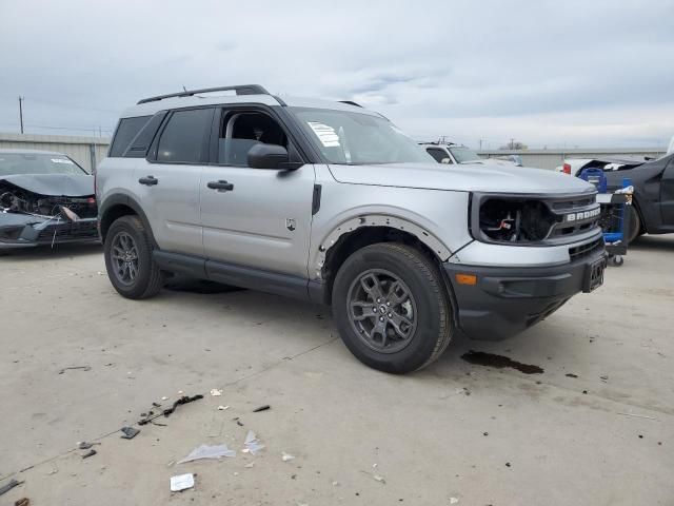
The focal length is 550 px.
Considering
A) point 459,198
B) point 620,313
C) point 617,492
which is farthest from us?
point 620,313

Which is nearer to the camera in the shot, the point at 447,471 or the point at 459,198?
the point at 447,471

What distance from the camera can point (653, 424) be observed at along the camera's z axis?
9.95 feet

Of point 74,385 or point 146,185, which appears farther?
point 146,185

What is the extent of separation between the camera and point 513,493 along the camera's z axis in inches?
95.5

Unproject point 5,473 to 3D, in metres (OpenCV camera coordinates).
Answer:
(-1.55, 1.03, 2.57)

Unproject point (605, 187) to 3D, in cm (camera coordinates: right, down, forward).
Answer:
(376, -92, 774)

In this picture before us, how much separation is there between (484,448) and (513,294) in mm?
887

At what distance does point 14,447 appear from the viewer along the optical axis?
110 inches

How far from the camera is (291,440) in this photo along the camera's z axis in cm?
288

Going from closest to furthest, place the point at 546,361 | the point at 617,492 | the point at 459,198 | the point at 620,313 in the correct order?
the point at 617,492 → the point at 459,198 → the point at 546,361 → the point at 620,313

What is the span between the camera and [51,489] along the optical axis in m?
2.46

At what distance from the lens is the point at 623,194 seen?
736 centimetres

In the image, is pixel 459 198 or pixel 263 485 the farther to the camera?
pixel 459 198

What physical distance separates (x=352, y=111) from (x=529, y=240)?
86.3 inches

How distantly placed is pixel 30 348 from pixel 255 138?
240cm

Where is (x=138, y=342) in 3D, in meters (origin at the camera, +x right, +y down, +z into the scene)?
(-1.58, 0.71, 4.38)

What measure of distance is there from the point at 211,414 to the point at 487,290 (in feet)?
5.70

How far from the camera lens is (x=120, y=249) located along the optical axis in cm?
571

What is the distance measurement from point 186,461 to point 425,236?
72.3 inches

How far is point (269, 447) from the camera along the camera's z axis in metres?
2.81

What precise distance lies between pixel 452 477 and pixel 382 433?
0.49 meters

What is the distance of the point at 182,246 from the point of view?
4.96 metres
